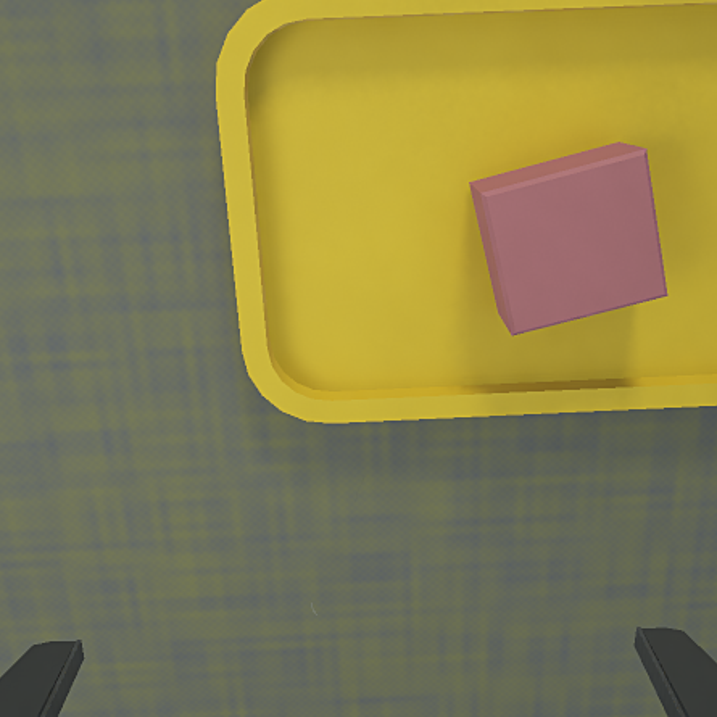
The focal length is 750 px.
- I'm aiming for the tray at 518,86: left or right from here?
- right
- Would lining up on the block mean heading right?
- yep
- How far left/right must the TCP travel to sit in line with the surface at 76,163 (cm)?
- left: 8.0cm
